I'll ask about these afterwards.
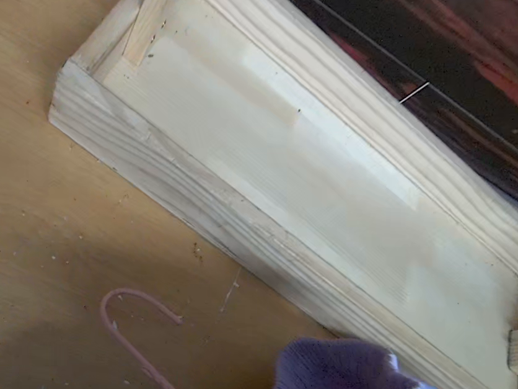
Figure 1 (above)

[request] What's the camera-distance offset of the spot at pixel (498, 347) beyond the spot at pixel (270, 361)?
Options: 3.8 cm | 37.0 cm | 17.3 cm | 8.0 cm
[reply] 17.3 cm
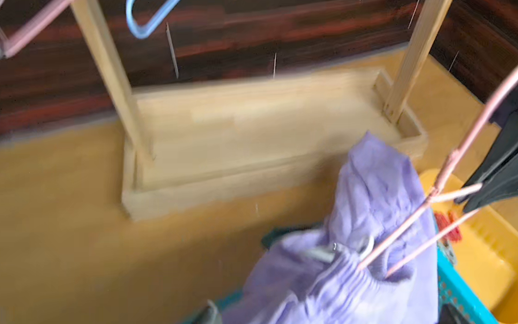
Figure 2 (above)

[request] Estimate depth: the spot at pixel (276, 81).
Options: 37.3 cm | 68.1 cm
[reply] 68.1 cm
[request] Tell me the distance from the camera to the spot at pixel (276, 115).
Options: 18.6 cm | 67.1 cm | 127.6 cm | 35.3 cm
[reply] 67.1 cm
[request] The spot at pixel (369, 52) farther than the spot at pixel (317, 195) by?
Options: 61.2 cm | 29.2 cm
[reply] 29.2 cm
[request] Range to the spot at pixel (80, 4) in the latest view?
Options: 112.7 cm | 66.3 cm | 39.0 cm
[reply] 39.0 cm
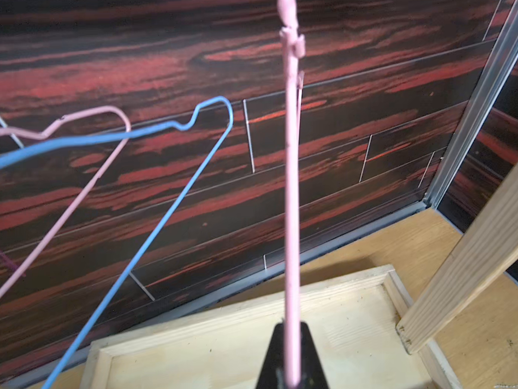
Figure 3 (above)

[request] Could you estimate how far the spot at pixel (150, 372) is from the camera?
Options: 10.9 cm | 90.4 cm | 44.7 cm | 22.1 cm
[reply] 44.7 cm
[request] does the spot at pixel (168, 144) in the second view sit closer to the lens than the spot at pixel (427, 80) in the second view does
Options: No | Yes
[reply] Yes
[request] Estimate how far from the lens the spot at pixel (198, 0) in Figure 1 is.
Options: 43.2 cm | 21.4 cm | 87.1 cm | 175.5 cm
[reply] 43.2 cm
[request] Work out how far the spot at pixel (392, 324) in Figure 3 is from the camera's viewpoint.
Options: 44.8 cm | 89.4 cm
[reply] 44.8 cm
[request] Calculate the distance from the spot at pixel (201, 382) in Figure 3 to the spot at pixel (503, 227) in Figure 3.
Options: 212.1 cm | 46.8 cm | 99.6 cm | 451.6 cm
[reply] 46.8 cm
